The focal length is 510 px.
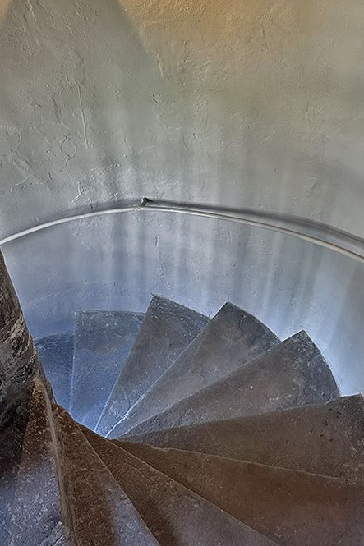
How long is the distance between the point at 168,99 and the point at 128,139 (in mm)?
371

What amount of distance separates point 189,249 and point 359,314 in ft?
4.20

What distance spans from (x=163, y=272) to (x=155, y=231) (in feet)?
1.34

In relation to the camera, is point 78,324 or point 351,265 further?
point 78,324

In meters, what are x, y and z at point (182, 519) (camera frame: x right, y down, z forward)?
(0.01, 0.92, 1.95)

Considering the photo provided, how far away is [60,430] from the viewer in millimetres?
2158

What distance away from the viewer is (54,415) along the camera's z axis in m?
2.20

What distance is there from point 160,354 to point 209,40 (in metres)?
2.23

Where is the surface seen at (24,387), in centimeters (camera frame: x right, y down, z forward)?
(-61, 44, 204)

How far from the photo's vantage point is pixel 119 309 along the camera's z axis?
13.7 feet

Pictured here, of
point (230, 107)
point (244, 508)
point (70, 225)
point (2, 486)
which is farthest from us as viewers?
point (70, 225)

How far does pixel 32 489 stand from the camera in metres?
1.80

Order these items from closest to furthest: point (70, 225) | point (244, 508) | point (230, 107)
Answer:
point (244, 508) < point (230, 107) < point (70, 225)

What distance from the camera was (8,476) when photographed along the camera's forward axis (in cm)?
184

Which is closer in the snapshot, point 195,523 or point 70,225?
point 195,523

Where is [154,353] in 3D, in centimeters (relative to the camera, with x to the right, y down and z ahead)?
(-20, 59, 382)

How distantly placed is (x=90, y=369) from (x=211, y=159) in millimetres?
1964

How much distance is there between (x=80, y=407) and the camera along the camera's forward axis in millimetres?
3954

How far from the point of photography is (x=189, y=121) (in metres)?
2.84

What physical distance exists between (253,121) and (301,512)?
1.91 meters

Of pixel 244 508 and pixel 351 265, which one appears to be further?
pixel 351 265

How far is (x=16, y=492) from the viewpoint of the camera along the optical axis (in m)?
1.80

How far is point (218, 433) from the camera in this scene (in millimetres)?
2716
